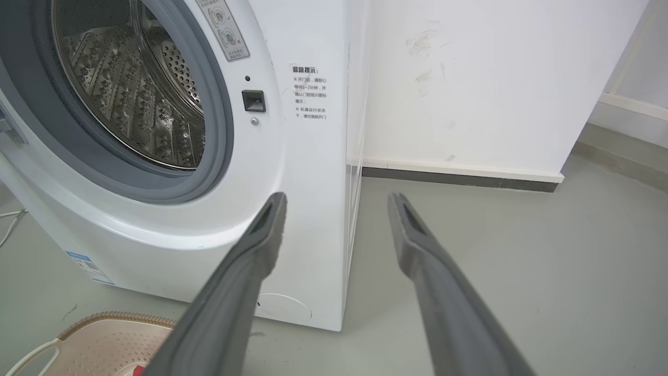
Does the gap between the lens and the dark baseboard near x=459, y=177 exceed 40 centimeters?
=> yes
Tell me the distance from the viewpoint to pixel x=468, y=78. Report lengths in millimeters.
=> 726
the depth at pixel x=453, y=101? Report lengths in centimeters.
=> 77.1
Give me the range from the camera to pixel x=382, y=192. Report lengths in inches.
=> 35.4
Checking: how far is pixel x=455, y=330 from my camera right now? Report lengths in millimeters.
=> 62
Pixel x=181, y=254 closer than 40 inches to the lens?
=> yes
